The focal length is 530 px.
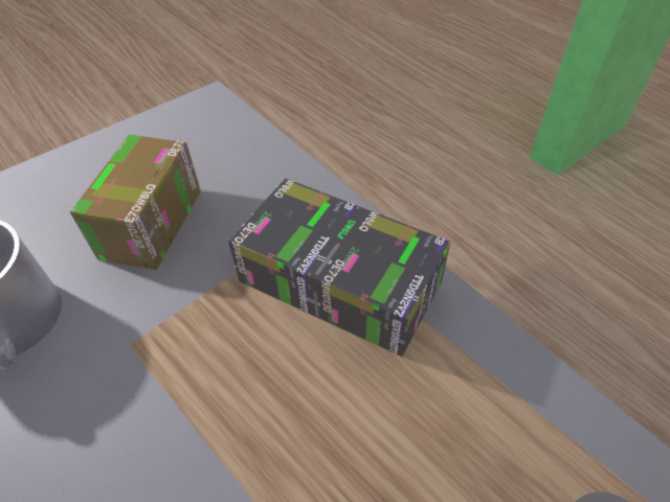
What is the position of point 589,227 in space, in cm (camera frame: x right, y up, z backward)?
(67.3, 6.2, -137.0)

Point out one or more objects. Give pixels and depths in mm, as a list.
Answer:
- box [138,202]: 492 mm

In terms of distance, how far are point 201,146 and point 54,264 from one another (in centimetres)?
21.3

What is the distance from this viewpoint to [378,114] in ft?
5.570

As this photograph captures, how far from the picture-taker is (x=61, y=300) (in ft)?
1.667

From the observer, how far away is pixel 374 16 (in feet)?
6.924

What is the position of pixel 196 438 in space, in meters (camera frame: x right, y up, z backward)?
(-0.108, -0.147, -0.422)

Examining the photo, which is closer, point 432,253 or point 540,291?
point 432,253

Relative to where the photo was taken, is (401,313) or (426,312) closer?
(401,313)

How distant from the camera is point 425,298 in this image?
45.5cm

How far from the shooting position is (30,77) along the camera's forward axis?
73.20 inches

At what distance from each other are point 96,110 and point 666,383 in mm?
1754

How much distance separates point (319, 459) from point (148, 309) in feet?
0.704

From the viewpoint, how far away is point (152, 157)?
532mm

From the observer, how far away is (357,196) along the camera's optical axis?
23.25 inches

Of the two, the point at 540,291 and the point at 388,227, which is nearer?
the point at 388,227

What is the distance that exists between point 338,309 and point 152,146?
25.7 cm

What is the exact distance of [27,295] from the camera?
453 millimetres
